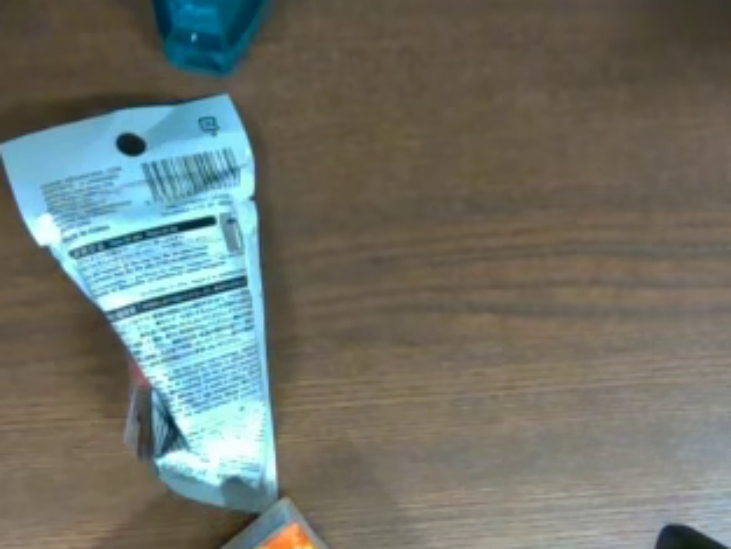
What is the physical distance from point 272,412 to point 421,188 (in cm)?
9.5

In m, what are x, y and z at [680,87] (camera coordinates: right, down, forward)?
(0.114, -0.068, 0.295)

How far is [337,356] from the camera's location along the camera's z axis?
267mm

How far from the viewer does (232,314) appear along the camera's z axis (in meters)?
0.239

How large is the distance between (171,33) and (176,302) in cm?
8.4

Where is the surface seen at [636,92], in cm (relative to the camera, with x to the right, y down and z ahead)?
(9.8, -6.6, 29.1)

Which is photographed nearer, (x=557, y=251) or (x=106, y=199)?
(x=106, y=199)

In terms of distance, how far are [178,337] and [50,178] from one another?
2.49 inches

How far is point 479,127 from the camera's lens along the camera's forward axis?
11.01 inches

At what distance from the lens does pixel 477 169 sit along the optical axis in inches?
10.98

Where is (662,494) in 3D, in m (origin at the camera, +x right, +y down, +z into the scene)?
(0.108, 0.081, 0.288)

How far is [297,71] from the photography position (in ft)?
0.880

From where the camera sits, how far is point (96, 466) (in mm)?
250

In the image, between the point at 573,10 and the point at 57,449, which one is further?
the point at 573,10

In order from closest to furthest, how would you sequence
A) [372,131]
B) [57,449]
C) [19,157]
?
[19,157] → [57,449] → [372,131]

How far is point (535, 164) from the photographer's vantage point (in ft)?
0.929

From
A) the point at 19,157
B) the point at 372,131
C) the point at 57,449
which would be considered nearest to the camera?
the point at 19,157

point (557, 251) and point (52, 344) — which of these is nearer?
point (52, 344)

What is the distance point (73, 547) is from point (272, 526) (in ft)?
0.235

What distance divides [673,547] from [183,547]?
199mm

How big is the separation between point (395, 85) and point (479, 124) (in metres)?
0.033

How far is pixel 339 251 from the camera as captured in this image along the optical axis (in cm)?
26.9

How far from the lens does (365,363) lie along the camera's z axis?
26.9cm
